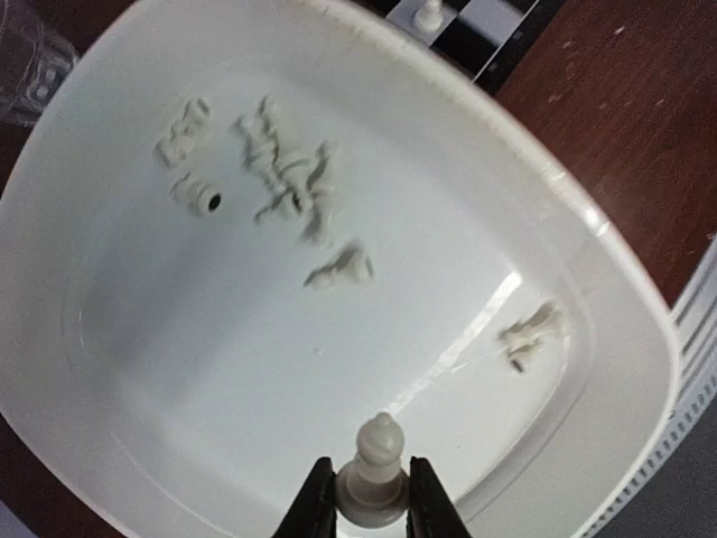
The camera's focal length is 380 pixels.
Prompt: From the camera, how far is the spot at (443, 120) (millimetres)?
Response: Approx. 152 mm.

Prompt: Is the spot at (492, 371) more than 400 mm from where the picture was taken? Write 1 for yes and 0 for no.
Response: 0

Prompt: Depth to the spot at (140, 402), please. I need it in millimetres.
Response: Approx. 213 mm.

